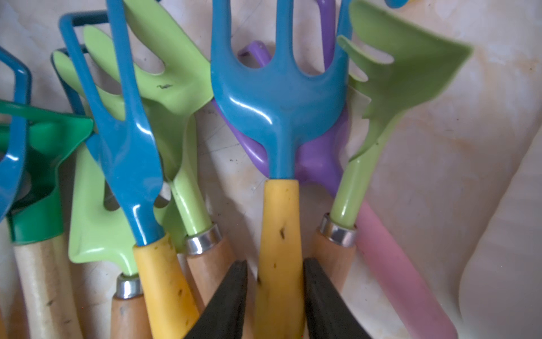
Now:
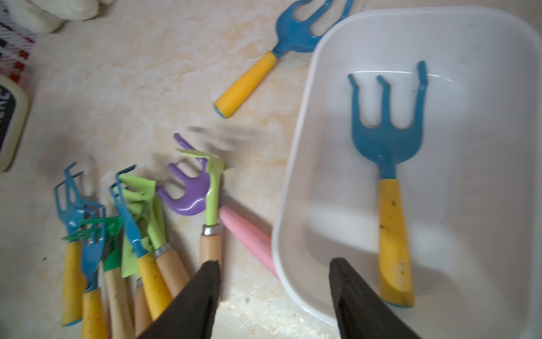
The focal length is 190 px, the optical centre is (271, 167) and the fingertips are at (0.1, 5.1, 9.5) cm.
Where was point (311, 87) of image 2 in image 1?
out of view
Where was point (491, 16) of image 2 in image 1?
out of view
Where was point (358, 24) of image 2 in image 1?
out of view
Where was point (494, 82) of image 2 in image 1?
out of view
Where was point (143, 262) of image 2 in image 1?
[154, 256]
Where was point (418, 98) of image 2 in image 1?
out of view
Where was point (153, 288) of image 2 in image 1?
[175, 316]
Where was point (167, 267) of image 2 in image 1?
[217, 280]
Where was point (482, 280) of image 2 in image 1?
out of view
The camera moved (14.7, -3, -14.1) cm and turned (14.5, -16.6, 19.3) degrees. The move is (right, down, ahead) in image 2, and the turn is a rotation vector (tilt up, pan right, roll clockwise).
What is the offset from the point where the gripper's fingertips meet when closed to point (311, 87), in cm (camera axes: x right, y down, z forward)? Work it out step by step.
Same point in image 1: out of view, so can't triangulate
Depth ≈ 17.2 cm
Right of the camera ≈ 3.6 cm
Down from the camera ≈ -6.7 cm
Offset = (right, down, depth) - fingertips = (3.6, -6.7, 17.2) - (0.1, 5.1, 9.5) = (3.5, -11.8, 7.7) cm
Is that point where the fingertips would close? no
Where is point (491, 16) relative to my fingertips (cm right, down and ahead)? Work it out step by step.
Same point in image 1: out of view, so can't triangulate
Depth ≈ 14.7 cm
Right of the camera ≈ 17.1 cm
Down from the camera ≈ -10.9 cm
Offset = (right, down, depth) - fingertips = (17.1, -10.9, 14.7) - (0.1, 5.1, 9.5) = (17.0, -16.0, 5.2) cm
Is that point where the fingertips would close? no
